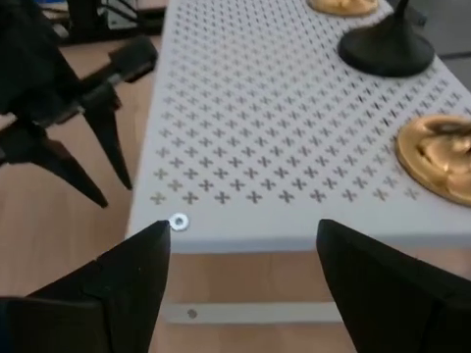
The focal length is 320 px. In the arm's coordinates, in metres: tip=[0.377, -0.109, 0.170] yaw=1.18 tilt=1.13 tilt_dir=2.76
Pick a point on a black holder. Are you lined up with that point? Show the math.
Black holder: pixel (384, 49)
Spot straight below the gripper: (240, 274)
Offset right in the image: about 0.112 m
Offset up in the image: about 0.163 m
Image right, in the arm's axes = (cos(yaw), sin(yaw)) = (cos(1.18), sin(1.18)) = (0.381, 0.925)
Image up, in the arm's axes = (-sin(yaw), cos(yaw)) = (-0.925, 0.381)
Move = offset right * image right + offset up * image up = 0.112 * (0.381, 0.925) + 0.163 * (-0.925, 0.381) = (-0.108, 0.166) m
Target = tip + move = (0.377, -0.109) + (-0.108, 0.166) = (0.269, 0.057) m
Distance to move = sqrt((-0.108)^2 + 0.166^2) = 0.198 m
Lined up (within 0.02 m)? 0.198 >= 0.02, so no
